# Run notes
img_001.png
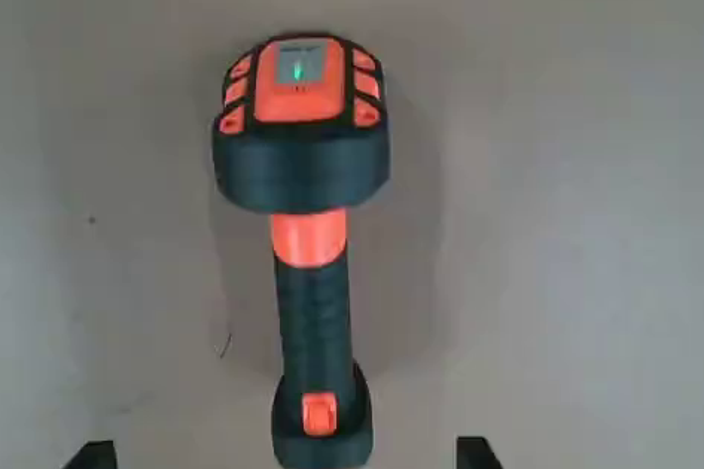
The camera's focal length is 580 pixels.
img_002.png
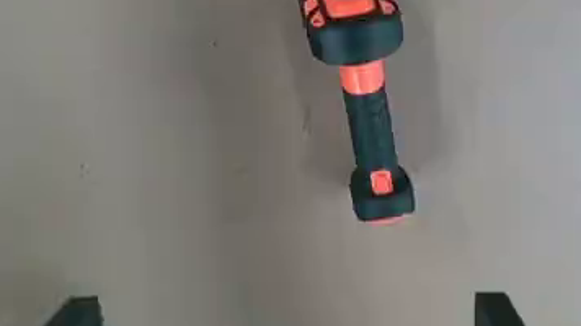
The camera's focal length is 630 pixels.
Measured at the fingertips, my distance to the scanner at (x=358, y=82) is 30.5 cm.
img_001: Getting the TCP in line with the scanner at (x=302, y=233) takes 0.0 cm to the right and 4.9 cm up.
